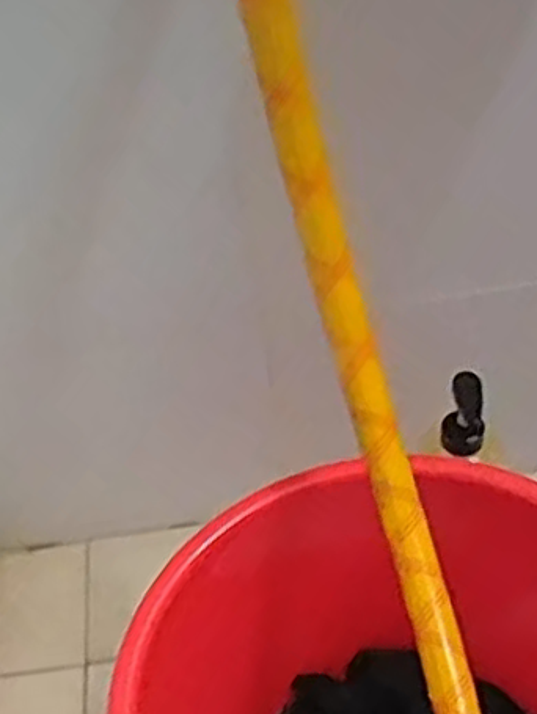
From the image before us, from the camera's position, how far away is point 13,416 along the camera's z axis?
0.875 metres

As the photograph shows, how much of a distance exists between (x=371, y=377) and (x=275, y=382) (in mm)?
337

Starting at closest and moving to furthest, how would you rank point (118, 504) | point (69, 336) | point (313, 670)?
point (313, 670)
point (69, 336)
point (118, 504)

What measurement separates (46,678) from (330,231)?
21.52 inches

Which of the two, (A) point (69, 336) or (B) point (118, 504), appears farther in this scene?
(B) point (118, 504)

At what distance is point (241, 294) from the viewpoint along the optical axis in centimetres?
78.9

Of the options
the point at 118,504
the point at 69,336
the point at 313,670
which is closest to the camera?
the point at 313,670

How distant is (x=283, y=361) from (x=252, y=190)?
17.9cm

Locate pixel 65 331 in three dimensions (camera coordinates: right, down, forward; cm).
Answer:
(-17.3, -1.8, 82.6)

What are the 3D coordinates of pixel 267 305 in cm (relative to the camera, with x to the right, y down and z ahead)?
(-0.1, -4.0, 79.3)

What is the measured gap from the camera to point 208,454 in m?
0.909

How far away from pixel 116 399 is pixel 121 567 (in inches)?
6.39

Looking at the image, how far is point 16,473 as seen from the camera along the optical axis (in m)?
0.905

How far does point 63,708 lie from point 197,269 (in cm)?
40.2

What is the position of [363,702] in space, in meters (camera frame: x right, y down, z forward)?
(0.072, 0.262, 0.690)

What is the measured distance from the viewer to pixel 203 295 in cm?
79.6

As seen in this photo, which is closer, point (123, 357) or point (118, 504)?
point (123, 357)

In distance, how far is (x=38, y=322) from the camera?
81.9cm

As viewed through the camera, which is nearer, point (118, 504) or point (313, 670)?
point (313, 670)

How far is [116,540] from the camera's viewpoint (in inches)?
36.20

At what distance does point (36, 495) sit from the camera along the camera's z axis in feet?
3.015

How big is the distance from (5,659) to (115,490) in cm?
19.1

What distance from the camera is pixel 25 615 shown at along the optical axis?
896 millimetres
